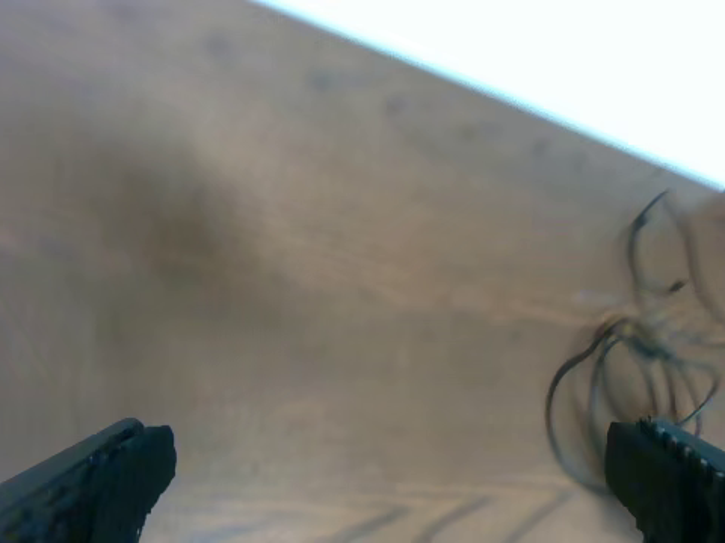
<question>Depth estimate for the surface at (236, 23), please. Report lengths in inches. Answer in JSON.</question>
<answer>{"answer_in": 21.3}</answer>
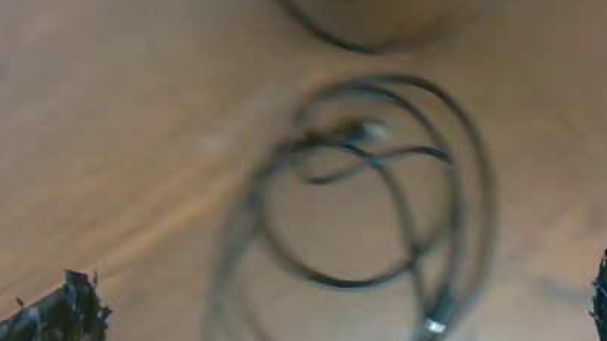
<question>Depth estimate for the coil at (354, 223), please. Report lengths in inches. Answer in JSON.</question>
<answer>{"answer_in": 14.4}</answer>
